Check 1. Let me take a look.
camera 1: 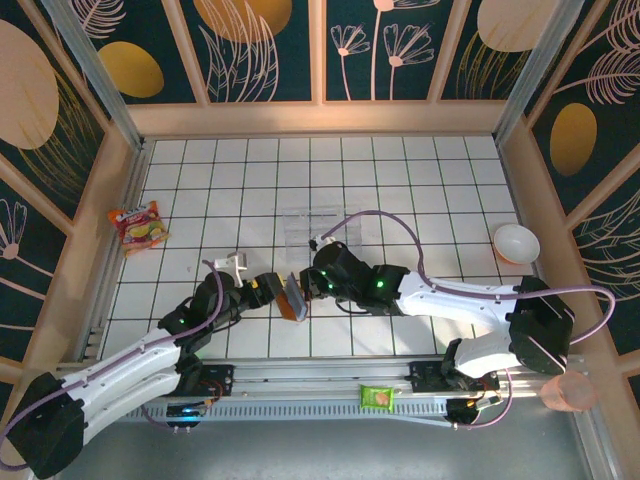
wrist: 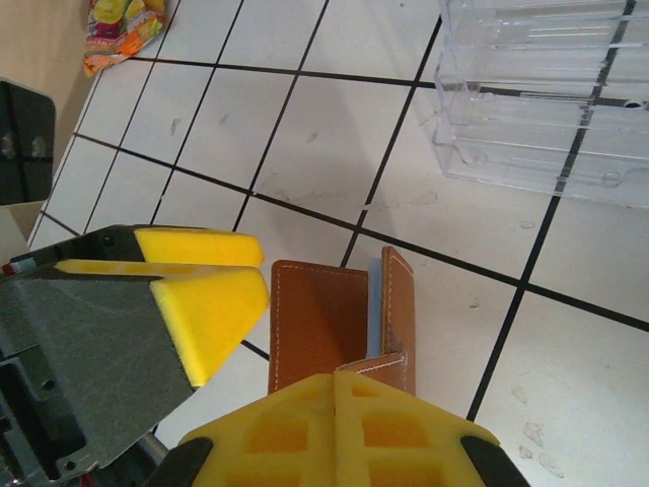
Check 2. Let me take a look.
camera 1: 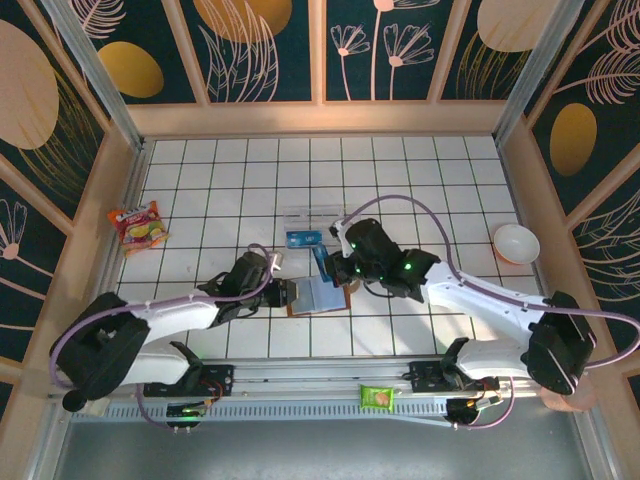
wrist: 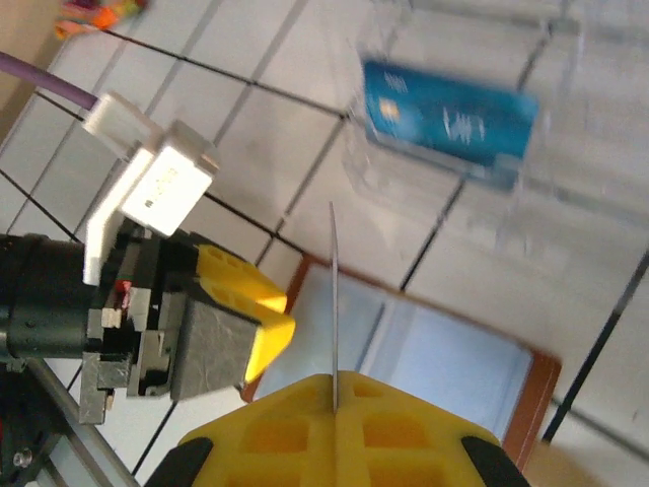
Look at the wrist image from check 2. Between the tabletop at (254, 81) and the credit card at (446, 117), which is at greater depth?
tabletop
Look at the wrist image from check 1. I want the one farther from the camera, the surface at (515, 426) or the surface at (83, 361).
surface at (515, 426)
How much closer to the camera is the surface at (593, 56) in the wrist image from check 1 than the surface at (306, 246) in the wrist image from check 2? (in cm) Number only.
6.9
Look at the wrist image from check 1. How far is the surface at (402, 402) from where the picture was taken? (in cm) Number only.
7.4
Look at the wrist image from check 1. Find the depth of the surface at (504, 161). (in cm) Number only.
21.5
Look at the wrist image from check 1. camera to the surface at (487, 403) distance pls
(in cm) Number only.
19.5
